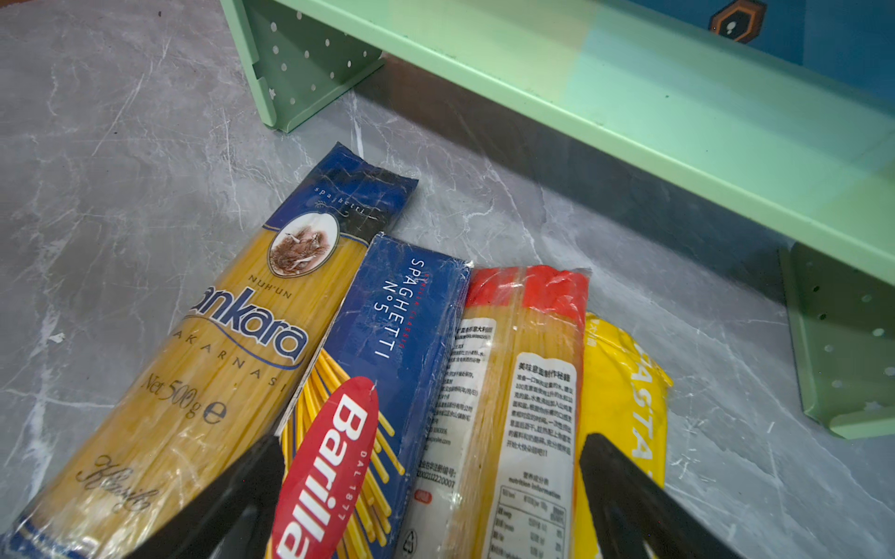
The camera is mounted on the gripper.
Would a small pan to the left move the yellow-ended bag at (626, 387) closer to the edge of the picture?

Yes

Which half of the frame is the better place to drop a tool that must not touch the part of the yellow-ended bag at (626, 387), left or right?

Left

